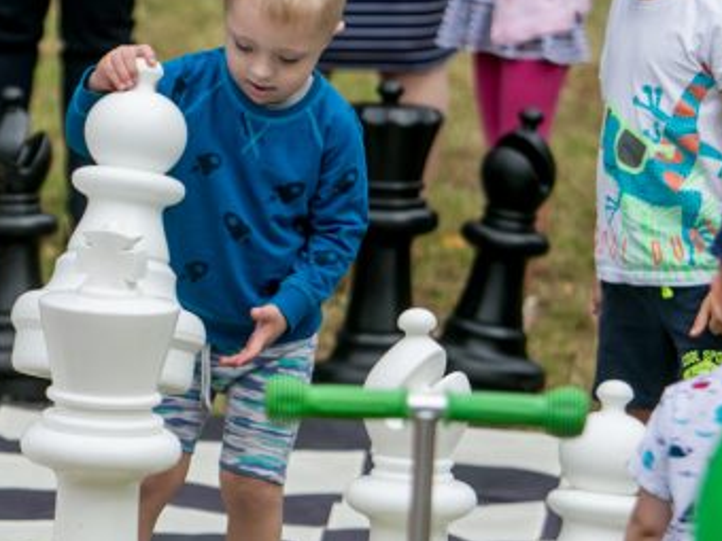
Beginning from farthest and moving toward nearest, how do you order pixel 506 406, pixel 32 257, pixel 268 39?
pixel 32 257
pixel 268 39
pixel 506 406

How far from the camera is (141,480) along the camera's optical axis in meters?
6.79

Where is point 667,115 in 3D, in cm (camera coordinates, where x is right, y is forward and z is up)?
(43, 730, 22)

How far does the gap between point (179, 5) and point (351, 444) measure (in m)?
8.51

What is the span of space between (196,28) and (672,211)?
1028 centimetres

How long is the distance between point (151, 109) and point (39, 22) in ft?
14.2

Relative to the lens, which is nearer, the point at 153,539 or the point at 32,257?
the point at 153,539

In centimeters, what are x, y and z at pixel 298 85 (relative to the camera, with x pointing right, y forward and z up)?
(-9, 716, 25)

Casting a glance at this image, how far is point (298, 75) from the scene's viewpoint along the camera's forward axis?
711 cm

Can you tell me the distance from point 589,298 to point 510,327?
1239mm

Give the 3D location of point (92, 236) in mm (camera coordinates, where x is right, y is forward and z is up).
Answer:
(-337, 6535, 43)

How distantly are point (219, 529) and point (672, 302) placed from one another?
5.46 ft

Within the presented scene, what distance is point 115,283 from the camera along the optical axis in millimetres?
6536

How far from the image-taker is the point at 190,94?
731 centimetres

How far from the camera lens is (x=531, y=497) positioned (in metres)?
9.37

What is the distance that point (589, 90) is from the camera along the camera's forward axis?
17.0 m

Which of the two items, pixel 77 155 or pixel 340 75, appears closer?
pixel 77 155

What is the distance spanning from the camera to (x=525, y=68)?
455 inches

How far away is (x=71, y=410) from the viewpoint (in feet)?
21.7

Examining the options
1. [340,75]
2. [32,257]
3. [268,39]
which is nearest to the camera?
[268,39]

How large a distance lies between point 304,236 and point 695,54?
61cm

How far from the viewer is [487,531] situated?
29.4ft
